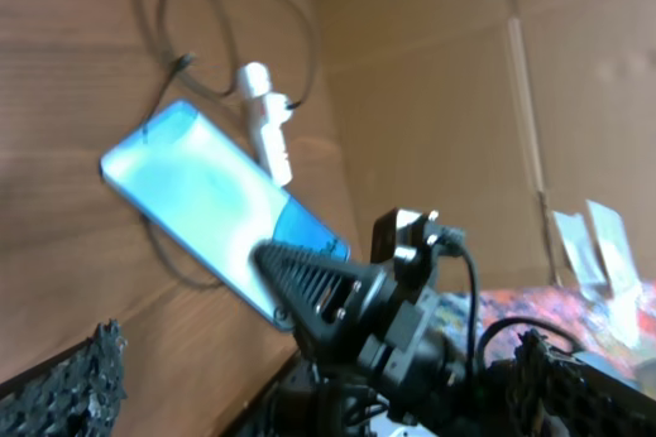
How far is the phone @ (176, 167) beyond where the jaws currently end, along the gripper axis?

About 6.7 in along the axis.

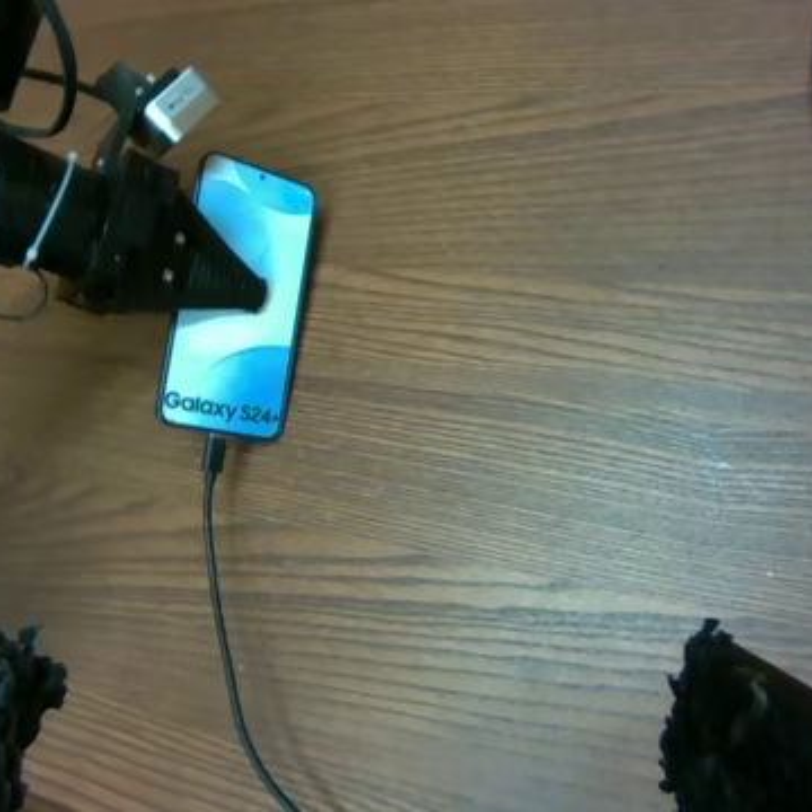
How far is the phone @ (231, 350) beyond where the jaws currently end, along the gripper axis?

About 13.0 in along the axis.

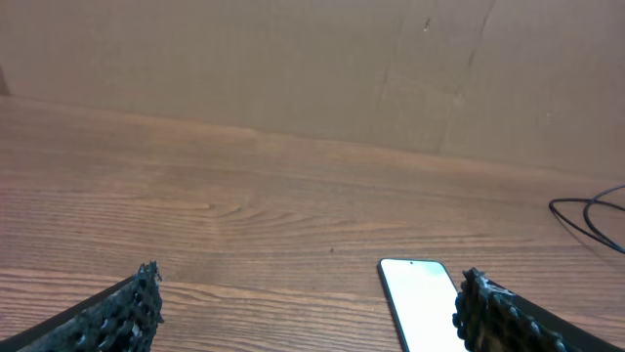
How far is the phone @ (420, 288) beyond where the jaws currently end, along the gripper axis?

About 6.4 in along the axis.

